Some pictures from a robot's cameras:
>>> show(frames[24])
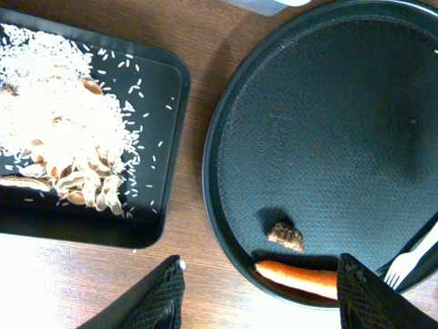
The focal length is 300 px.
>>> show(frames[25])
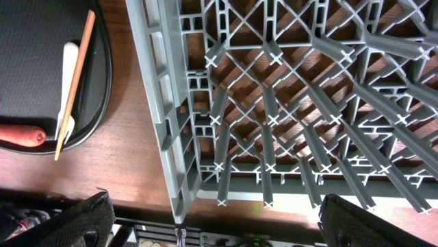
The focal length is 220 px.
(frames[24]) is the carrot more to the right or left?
right
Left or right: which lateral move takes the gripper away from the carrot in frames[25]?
right
